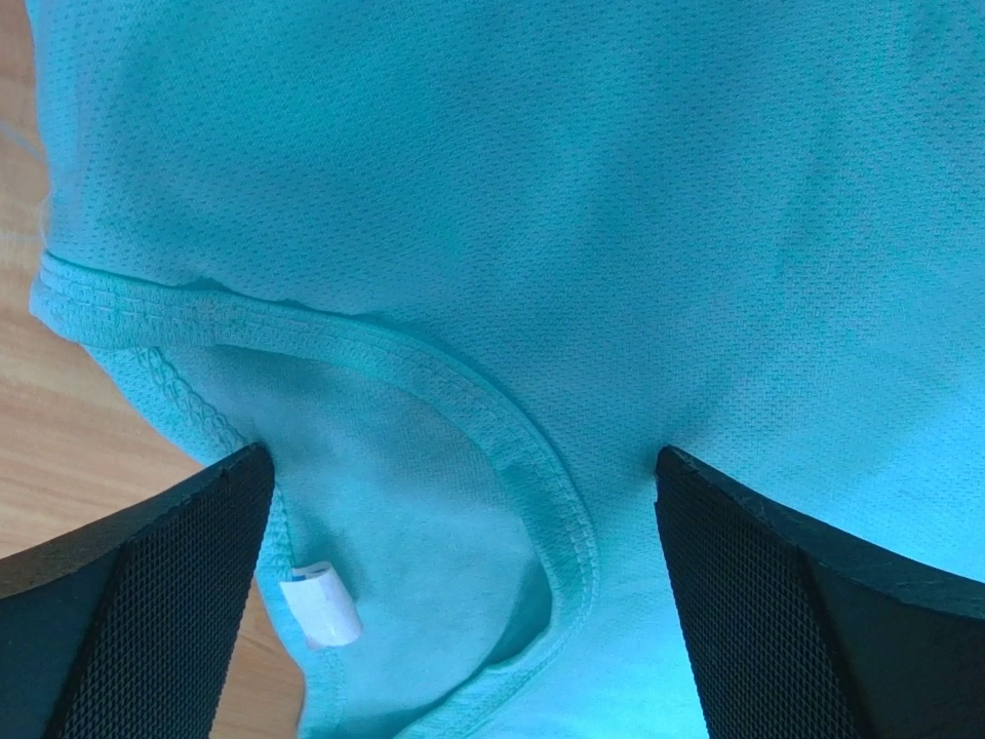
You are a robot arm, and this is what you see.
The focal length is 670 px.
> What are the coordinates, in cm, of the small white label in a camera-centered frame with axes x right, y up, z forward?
(-3.7, -5.9, 16.9)
